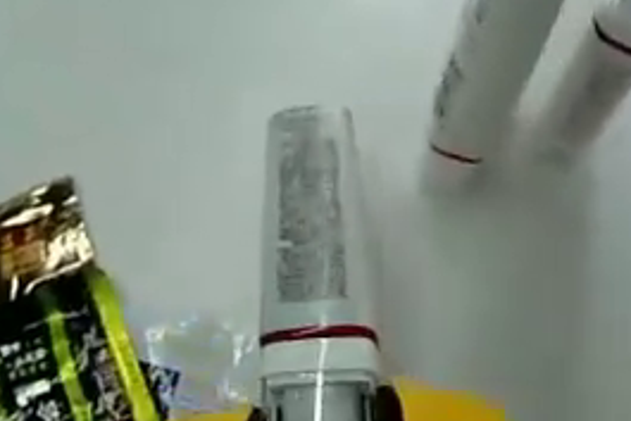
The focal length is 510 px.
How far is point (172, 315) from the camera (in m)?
0.189
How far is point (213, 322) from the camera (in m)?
0.188
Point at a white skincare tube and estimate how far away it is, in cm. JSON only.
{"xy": [320, 365], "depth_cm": 10.6}
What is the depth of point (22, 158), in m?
0.232
